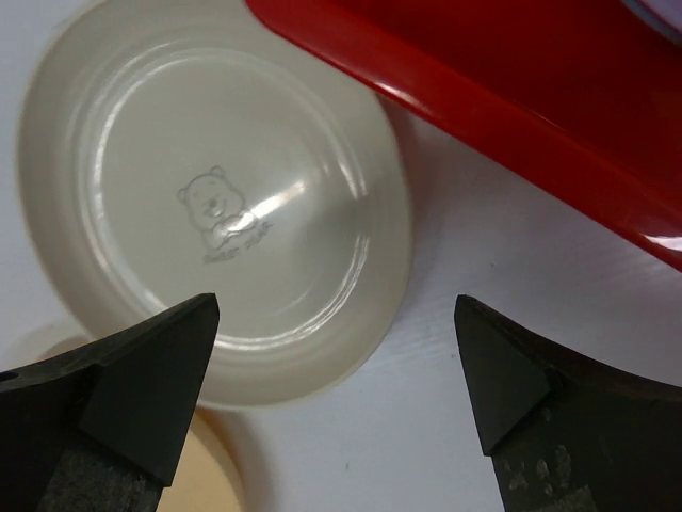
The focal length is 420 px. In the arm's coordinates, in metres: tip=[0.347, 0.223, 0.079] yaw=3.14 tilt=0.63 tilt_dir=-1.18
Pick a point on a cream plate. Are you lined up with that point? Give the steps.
Cream plate: at (197, 157)
Going straight down, the gripper lands at: (373, 257)
Error right in the image ≈ -0.092 m
Error up in the image ≈ 0.047 m
Image right, in the arm's axes = (cos(yaw), sin(yaw)) = (cos(3.14), sin(3.14)) = (-1.000, 0.002)
Image up, in the arm's axes = (-sin(yaw), cos(yaw)) = (-0.002, -1.000)
Move = error right · image right + error up · image up = -0.092 · (-1.000, 0.002) + 0.047 · (-0.002, -1.000) = (0.092, -0.047) m
Goal = tip + move = (0.347, 0.223) + (0.092, -0.047) = (0.439, 0.176) m
Length of the move = √(0.092² + (-0.047)²) = 0.103 m
Lined up (within 0.02 m)? 0.103 ≥ 0.02, so no
